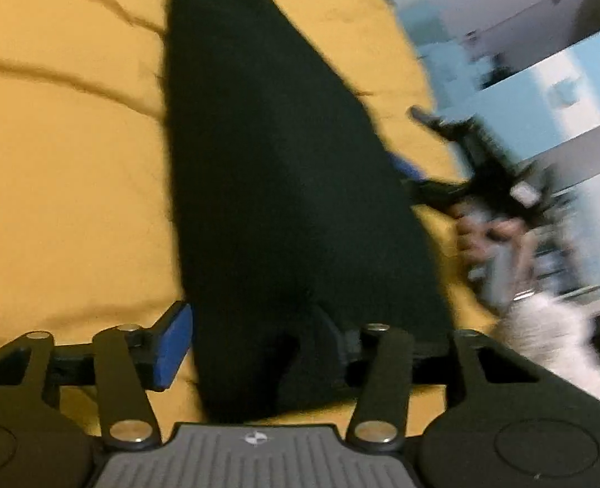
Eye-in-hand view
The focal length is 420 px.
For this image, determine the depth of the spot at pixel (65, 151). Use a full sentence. The photo places the spot at pixel (65, 151) at a depth of 0.19 metres.
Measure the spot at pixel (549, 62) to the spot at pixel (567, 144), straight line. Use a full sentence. In the real scene, the spot at pixel (549, 62) and the spot at pixel (567, 144) are separated by 0.43 metres, point to point.
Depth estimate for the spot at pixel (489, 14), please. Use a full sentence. The spot at pixel (489, 14) has a depth from the camera of 1.79 metres.
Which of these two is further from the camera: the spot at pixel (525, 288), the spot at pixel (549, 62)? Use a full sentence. In terms of distance to the camera, between the spot at pixel (525, 288) and the spot at pixel (549, 62) the larger belongs to the spot at pixel (549, 62).
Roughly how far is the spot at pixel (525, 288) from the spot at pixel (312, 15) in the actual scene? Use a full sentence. The spot at pixel (525, 288) and the spot at pixel (312, 15) are 0.48 metres apart.
